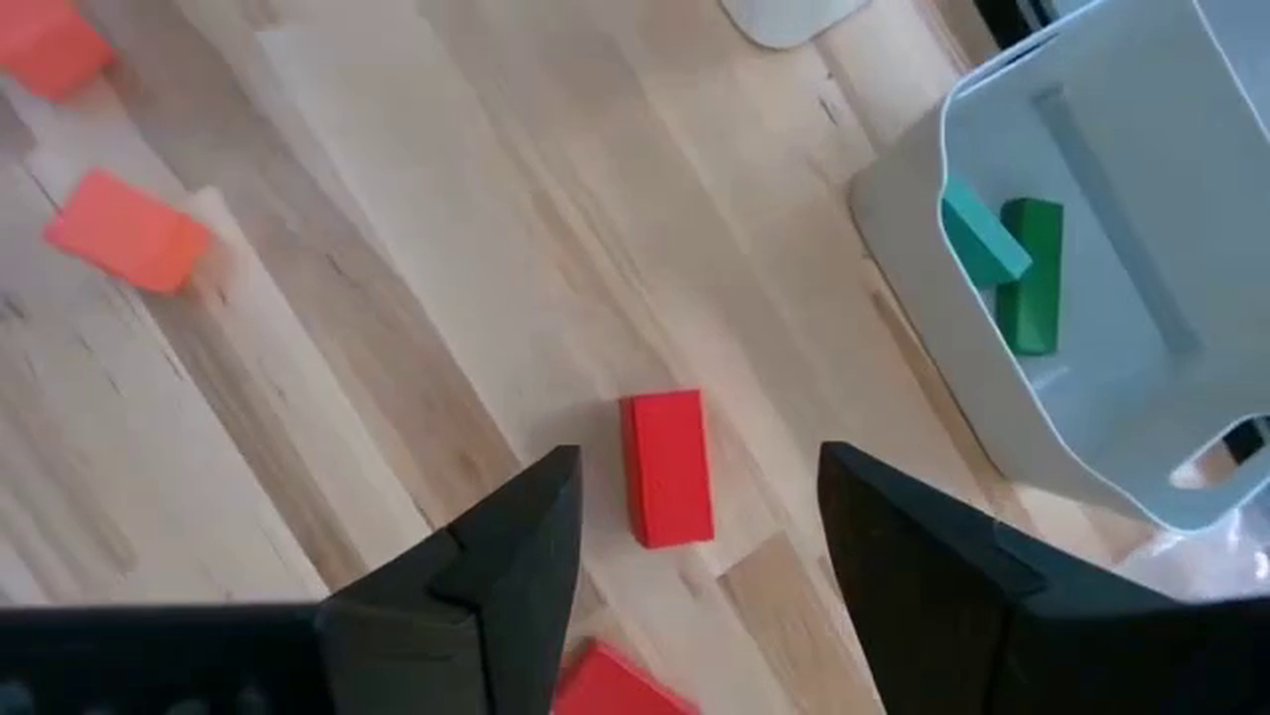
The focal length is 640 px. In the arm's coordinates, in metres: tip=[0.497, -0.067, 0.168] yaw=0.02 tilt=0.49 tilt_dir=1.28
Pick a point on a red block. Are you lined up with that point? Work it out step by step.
Red block: at (667, 463)
Spot straight below the gripper: (608, 444)
Gap right in the picture ≈ 0.020 m
Gap up in the picture ≈ -0.006 m
Picture right, in the arm's axes = (cos(yaw), sin(yaw)) = (cos(0.02), sin(0.02)) = (1.000, 0.020)
Picture up, in the arm's axes = (-sin(yaw), cos(yaw)) = (-0.020, 1.000)
Move = gap right × picture right + gap up × picture up = 0.020 × (1.000, 0.020) + (-0.006) × (-0.020, 1.000) = (0.020, -0.006) m
Target = tip + move = (0.497, -0.067) + (0.020, -0.006) = (0.517, -0.073) m
Distance to move = √(0.020² + (-0.006)²) = 0.021 m
Lined up (within 0.02 m)? 0.021 ≥ 0.02, so no
